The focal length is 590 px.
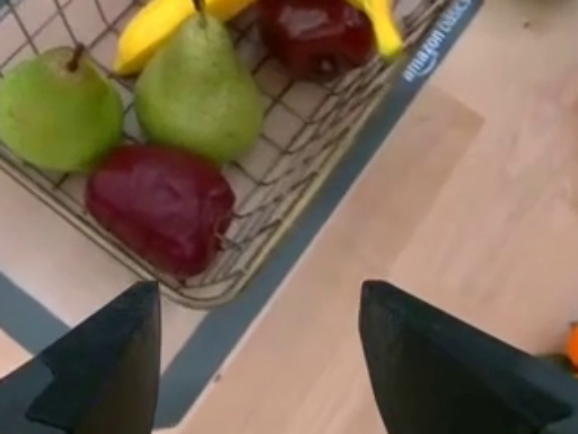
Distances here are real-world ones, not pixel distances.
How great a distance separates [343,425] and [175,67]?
22.8 cm

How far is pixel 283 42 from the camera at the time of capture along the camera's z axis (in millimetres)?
357

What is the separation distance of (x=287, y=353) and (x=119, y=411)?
0.949 feet

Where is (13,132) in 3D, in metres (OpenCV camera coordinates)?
(-0.155, -0.048, 0.308)

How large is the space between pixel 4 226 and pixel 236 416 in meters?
0.183

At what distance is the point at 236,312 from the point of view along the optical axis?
1.171 feet

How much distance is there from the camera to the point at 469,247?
0.402 meters

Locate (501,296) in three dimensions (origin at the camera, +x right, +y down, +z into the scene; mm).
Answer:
(134, 51, 396)

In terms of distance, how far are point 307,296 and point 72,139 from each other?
170 mm

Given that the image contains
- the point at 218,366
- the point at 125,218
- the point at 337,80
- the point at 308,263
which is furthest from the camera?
the point at 337,80

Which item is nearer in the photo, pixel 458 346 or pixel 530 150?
pixel 458 346

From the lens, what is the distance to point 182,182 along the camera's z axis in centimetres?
31.2

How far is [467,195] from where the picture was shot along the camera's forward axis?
0.413 meters

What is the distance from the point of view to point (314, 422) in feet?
1.141

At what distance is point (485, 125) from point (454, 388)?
0.385m

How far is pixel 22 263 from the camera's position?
1.108ft

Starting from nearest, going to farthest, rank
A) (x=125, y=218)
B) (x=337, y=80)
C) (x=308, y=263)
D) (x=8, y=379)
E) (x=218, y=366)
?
(x=8, y=379)
(x=125, y=218)
(x=218, y=366)
(x=308, y=263)
(x=337, y=80)

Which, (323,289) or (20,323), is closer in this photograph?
(20,323)

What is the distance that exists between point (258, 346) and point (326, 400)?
51 mm

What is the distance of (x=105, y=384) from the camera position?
6.6 cm

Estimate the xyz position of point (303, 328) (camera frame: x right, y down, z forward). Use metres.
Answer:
(0.007, 0.068, 0.363)

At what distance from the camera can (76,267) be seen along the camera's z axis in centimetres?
34.4
